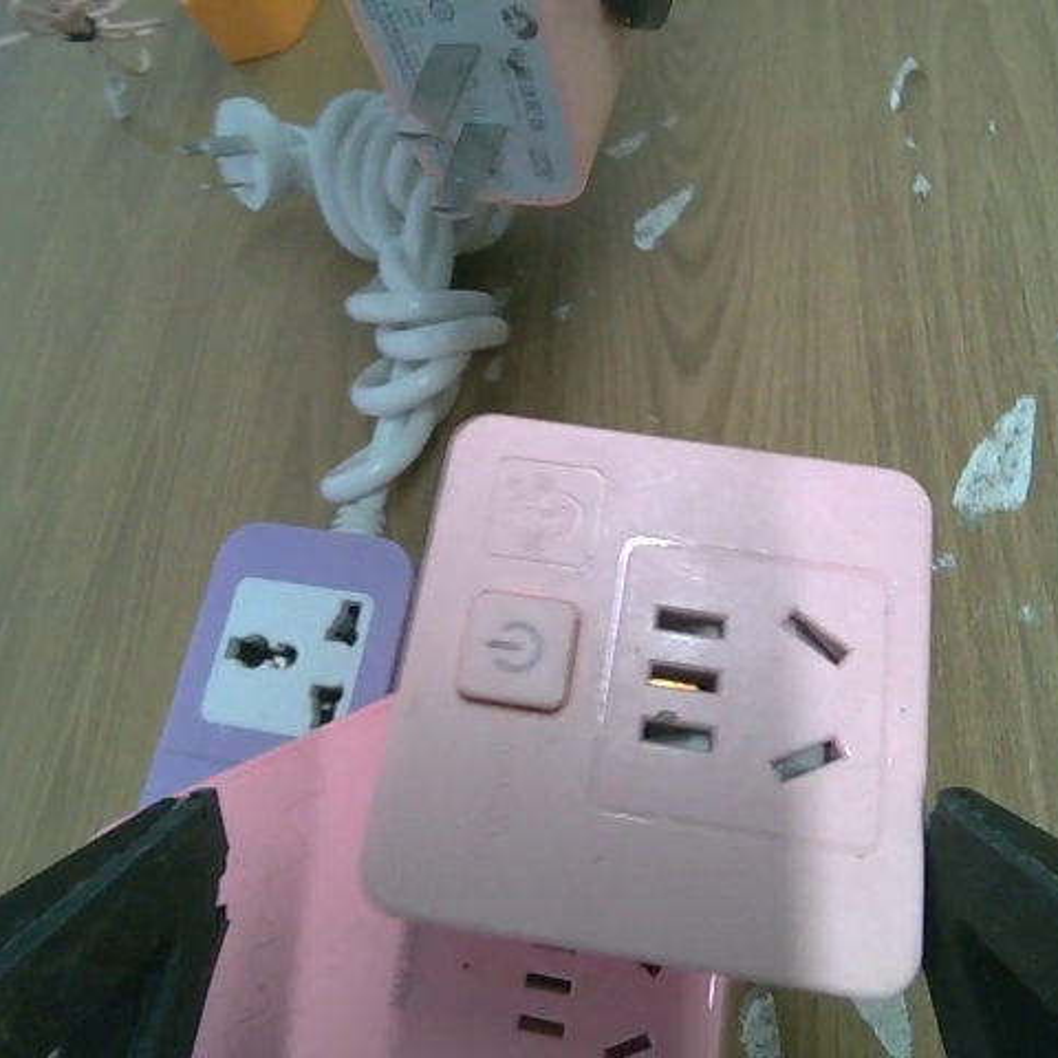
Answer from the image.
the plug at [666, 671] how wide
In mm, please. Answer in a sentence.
For the plug at [666, 671], the width is 57 mm.

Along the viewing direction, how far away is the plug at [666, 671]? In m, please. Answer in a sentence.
From the viewpoint of this photo, the plug at [666, 671] is 0.097 m away.

